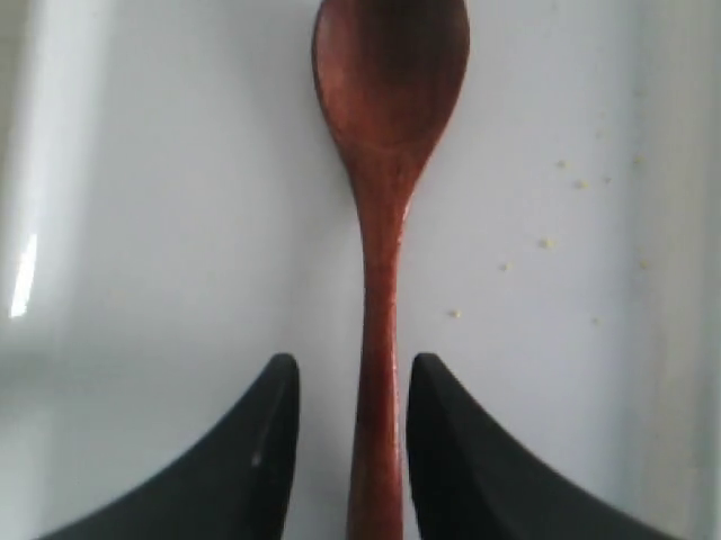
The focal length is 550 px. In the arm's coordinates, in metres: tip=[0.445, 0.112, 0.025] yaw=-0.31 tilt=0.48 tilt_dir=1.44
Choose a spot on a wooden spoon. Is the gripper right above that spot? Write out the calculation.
Wooden spoon: pixel (389, 56)
Where the gripper would land: (359, 384)
Error right in the image ≈ 0.007 m
Error up in the image ≈ 0.084 m
Image right, in the arm's axes = (cos(yaw), sin(yaw)) = (cos(-0.31), sin(-0.31)) = (0.952, -0.305)
Image up, in the arm's axes = (-sin(yaw), cos(yaw)) = (0.305, 0.952)
Move = error right * image right + error up * image up = 0.007 * (0.952, -0.305) + 0.084 * (0.305, 0.952) = (0.032, 0.078) m
New position = tip + move = (0.445, 0.112) + (0.032, 0.078) = (0.477, 0.190) m
Length of the move = sqrt(0.032^2 + 0.078^2) = 0.084 m
Lined up (within 0.02 m)? 0.084 >= 0.02, so no
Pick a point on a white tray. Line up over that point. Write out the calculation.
White tray: pixel (176, 190)
Where the gripper would land: (359, 384)
Error right in the image ≈ -0.056 m
Error up in the image ≈ 0.053 m
Image right, in the arm's axes = (cos(yaw), sin(yaw)) = (cos(-0.31), sin(-0.31)) = (0.952, -0.305)
Image up, in the arm's axes = (-sin(yaw), cos(yaw)) = (0.305, 0.952)
Move = error right * image right + error up * image up = -0.056 * (0.952, -0.305) + 0.053 * (0.305, 0.952) = (-0.037, 0.068) m
New position = tip + move = (0.445, 0.112) + (-0.037, 0.068) = (0.408, 0.180) m
Length of the move = sqrt((-0.037)^2 + 0.068^2) = 0.077 m
Lined up to begin with (within 0.02 m)? 0.077 >= 0.02, so no
